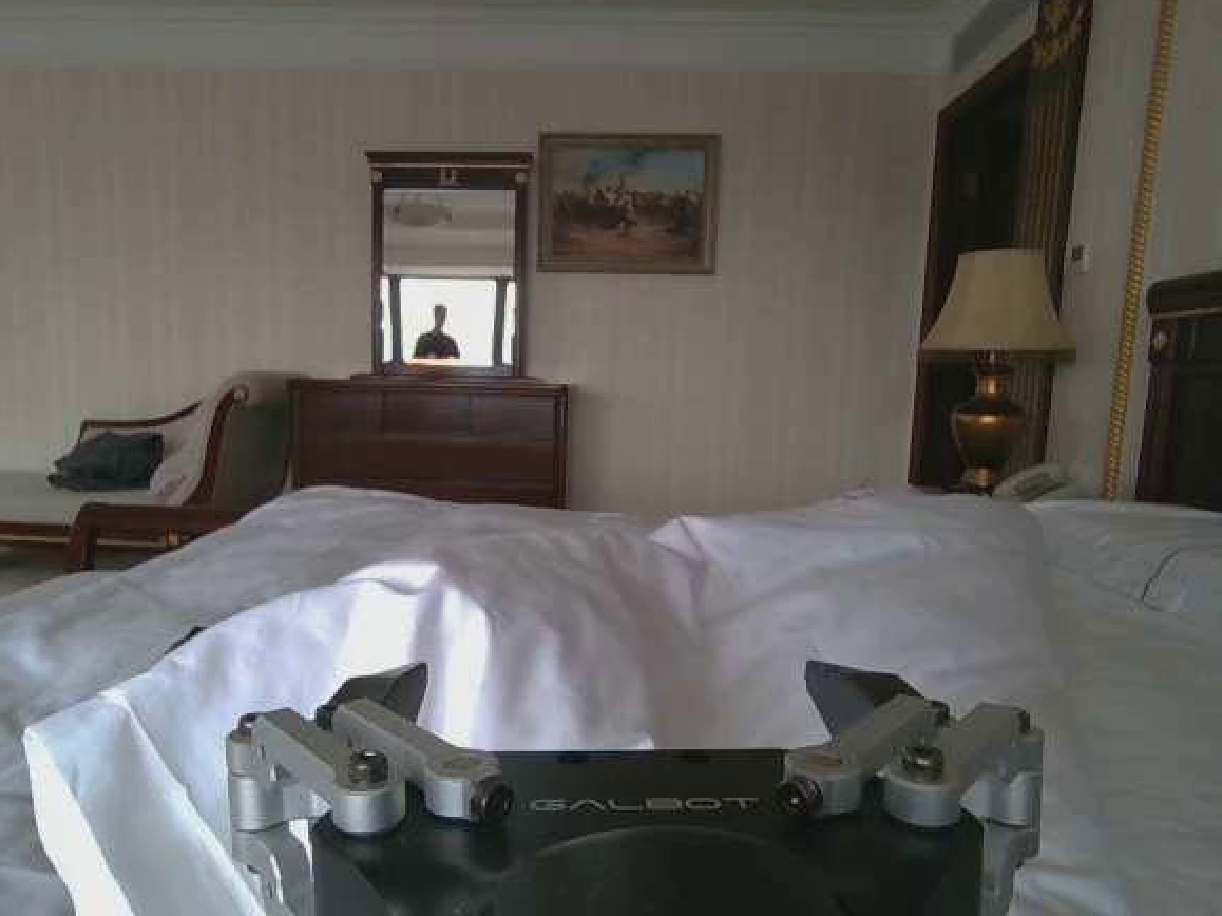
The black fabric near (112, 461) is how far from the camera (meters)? 3.46
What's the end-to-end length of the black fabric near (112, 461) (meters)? 0.44
